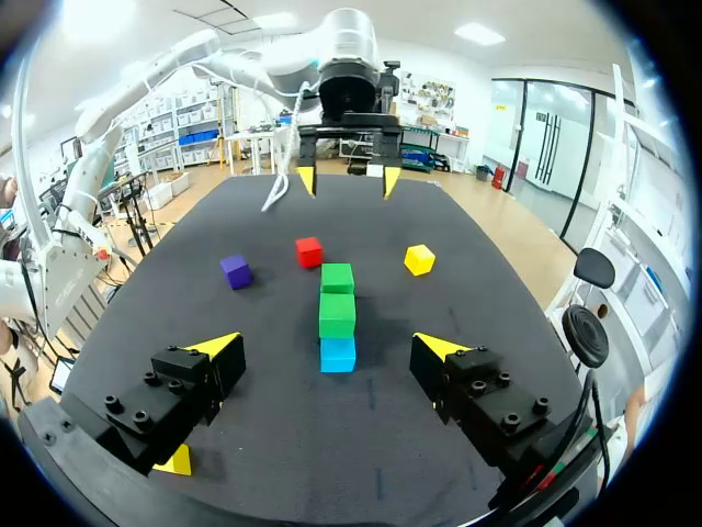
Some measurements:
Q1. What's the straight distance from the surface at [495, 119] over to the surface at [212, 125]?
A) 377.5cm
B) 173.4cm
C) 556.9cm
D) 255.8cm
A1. C

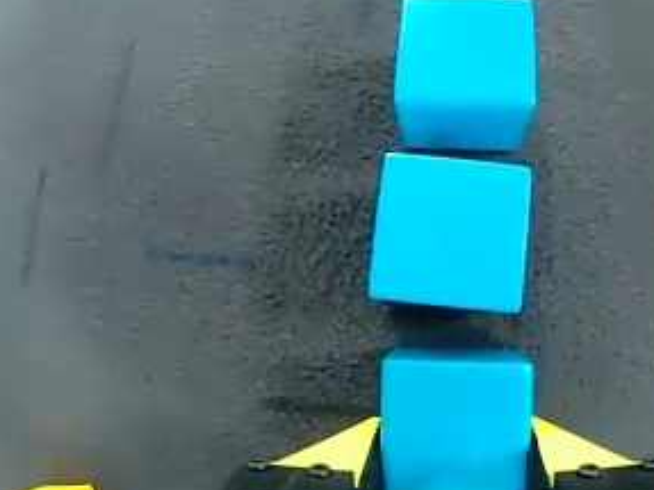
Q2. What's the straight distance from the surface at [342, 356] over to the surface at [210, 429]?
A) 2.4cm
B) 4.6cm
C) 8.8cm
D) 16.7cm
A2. B

